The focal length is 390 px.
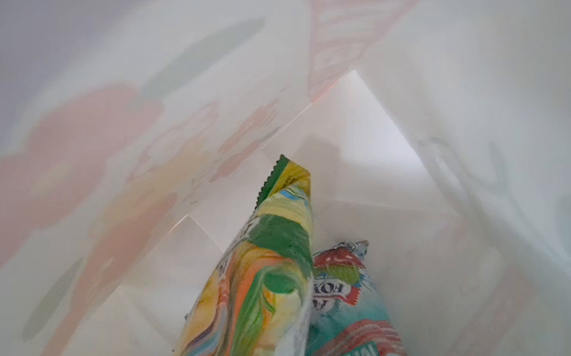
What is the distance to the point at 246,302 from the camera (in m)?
0.108

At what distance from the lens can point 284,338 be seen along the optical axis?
97 millimetres

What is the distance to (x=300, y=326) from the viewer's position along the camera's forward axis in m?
0.103

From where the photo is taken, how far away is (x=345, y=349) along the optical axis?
0.164 m
